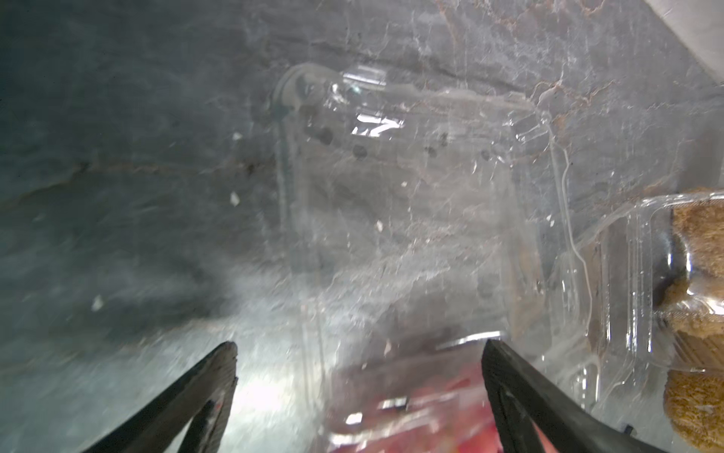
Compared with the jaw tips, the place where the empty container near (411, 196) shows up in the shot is higher.
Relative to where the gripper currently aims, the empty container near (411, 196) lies 29 mm to the right and 32 mm up.
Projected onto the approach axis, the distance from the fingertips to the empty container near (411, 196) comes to 74 mm.
